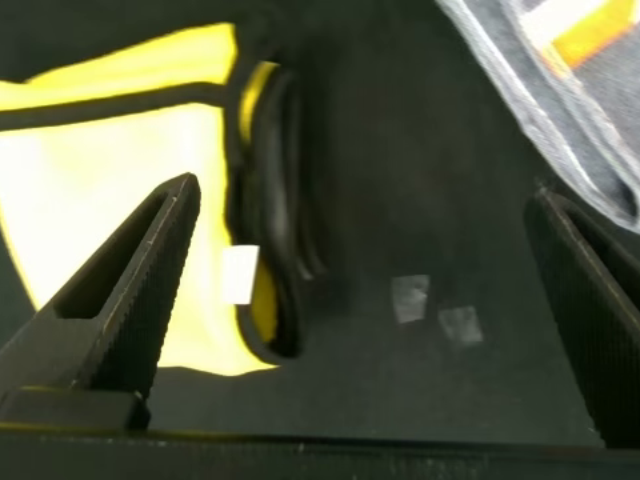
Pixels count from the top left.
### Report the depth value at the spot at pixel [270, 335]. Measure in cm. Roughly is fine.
Approximately 19 cm

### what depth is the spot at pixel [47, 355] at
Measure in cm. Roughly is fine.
Approximately 7 cm

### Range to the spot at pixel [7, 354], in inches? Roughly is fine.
Approximately 3 in

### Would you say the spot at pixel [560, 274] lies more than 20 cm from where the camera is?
No

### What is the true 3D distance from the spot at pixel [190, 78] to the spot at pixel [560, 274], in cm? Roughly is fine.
Approximately 17 cm

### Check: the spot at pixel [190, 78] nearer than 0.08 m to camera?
No

